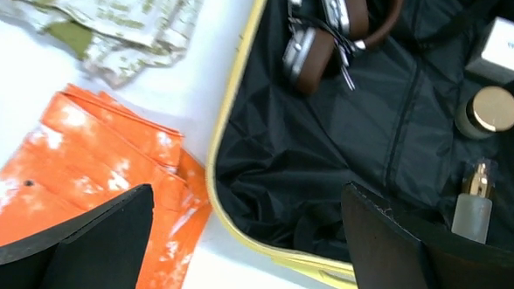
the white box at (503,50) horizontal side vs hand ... Right
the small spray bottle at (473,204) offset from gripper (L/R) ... 0.267 m right
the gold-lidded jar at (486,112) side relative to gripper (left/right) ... Right
